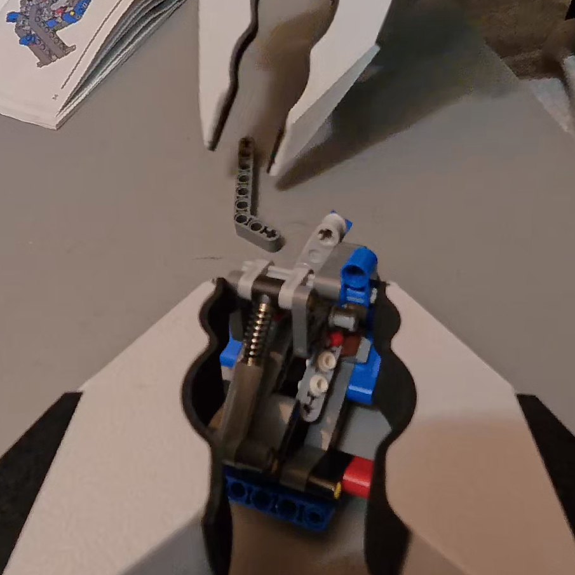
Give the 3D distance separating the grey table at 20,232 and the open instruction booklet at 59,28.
13.8 cm
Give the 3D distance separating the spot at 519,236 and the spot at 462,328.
5.4 cm
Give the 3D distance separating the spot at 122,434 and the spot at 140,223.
16.5 cm
